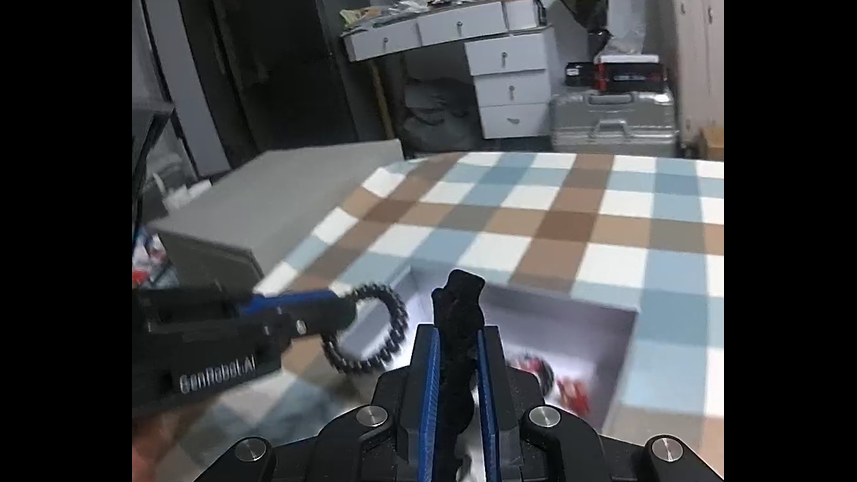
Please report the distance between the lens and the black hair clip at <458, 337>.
13 centimetres.
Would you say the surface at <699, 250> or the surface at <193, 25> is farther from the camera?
The surface at <193, 25>.
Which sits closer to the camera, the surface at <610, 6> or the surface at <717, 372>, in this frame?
The surface at <717, 372>.
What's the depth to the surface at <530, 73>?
154 centimetres.
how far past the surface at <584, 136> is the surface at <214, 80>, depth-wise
98 centimetres.
